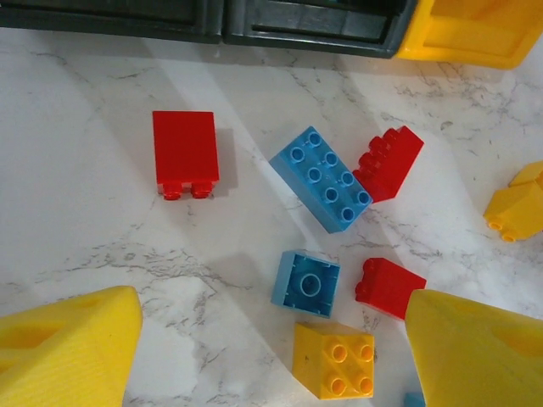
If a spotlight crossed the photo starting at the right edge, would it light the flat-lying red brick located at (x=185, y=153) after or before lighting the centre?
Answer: after
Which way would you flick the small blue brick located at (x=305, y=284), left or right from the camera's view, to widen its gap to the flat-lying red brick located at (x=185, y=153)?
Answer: right
